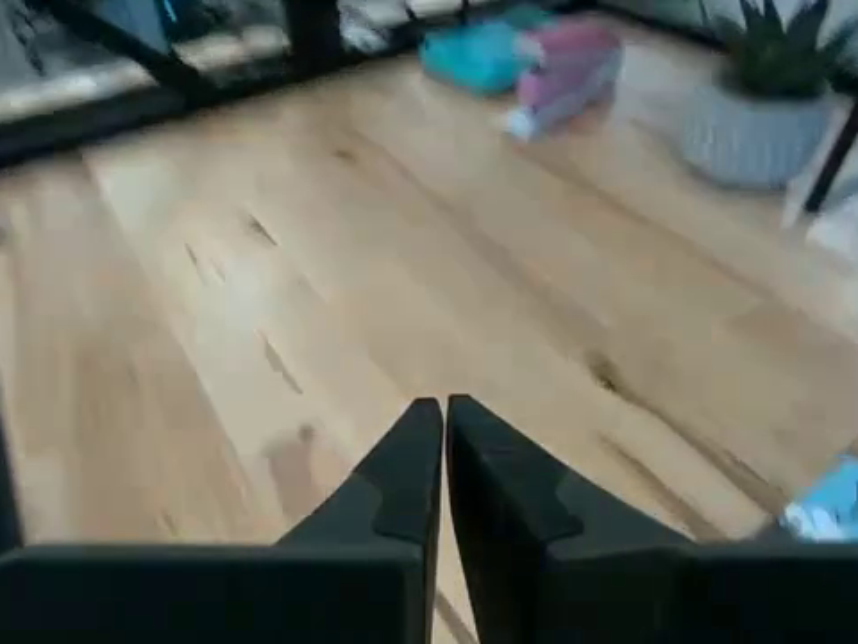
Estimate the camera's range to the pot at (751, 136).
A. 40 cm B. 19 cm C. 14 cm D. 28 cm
A. 40 cm
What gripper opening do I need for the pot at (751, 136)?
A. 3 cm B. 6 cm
B. 6 cm
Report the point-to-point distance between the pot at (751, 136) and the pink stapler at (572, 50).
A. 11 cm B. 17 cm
B. 17 cm
